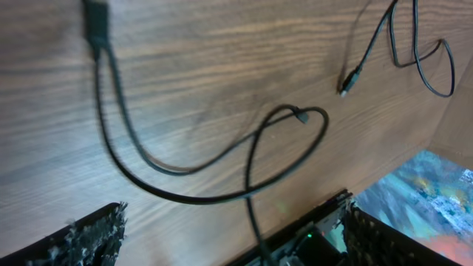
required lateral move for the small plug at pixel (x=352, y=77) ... right
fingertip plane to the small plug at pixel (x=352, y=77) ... 0.252 meters
